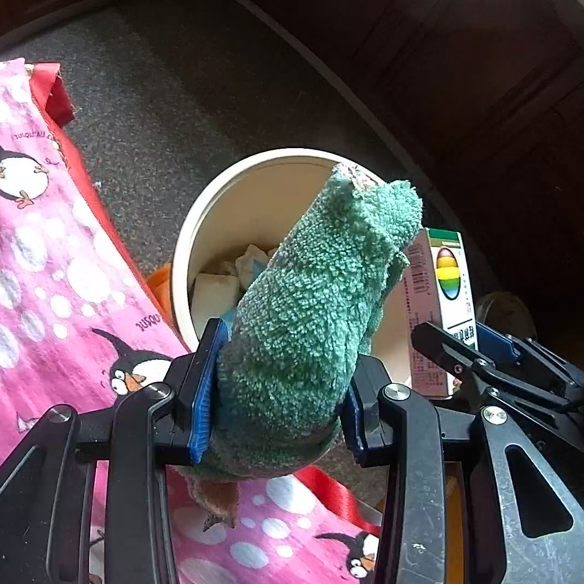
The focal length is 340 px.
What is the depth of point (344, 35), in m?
0.856
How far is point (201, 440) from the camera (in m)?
0.070
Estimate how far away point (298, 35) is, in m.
0.978
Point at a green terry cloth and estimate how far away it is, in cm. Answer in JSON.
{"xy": [313, 318], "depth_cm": 8.3}
